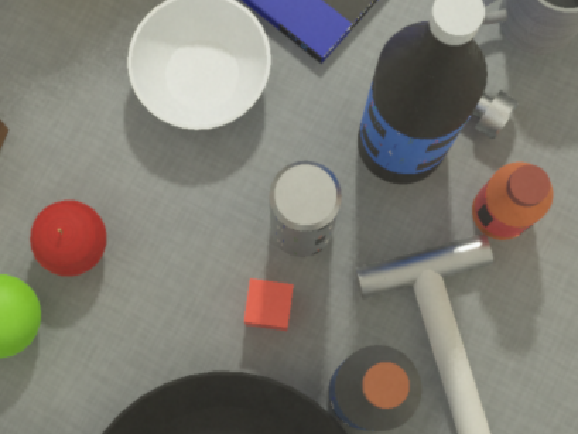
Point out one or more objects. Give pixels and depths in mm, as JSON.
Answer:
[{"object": "bottle", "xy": [512, 201], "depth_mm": 840}]

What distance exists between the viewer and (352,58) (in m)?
0.956

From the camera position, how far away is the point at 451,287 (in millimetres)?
919

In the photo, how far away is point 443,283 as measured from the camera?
90.0 cm

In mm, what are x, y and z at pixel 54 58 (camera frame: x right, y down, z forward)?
(-208, -141, 954)

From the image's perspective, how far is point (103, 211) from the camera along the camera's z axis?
929mm

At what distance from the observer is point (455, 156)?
0.940 metres

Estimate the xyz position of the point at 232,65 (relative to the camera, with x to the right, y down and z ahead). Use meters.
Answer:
(-0.049, -0.132, 0.949)

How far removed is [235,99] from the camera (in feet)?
3.078

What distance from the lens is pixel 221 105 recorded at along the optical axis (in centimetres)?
94.1

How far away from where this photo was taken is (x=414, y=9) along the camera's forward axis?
965mm
